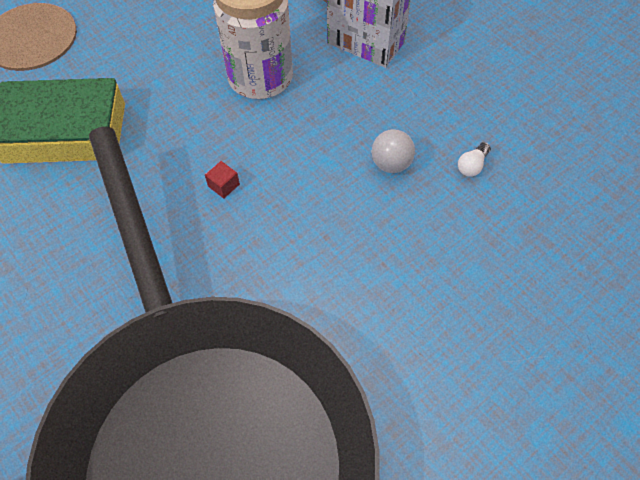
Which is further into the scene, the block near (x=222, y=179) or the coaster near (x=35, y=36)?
The coaster
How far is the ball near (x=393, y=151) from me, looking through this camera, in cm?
57.7 cm
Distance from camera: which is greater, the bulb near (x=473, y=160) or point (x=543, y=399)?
The bulb near (x=473, y=160)
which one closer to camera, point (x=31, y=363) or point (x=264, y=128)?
Point (x=31, y=363)
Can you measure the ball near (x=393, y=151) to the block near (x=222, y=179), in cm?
15.5 cm
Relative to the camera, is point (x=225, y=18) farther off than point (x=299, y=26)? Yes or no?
No
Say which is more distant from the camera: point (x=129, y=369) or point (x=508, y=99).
Point (x=508, y=99)
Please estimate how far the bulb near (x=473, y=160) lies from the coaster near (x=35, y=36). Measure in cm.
48.3 cm
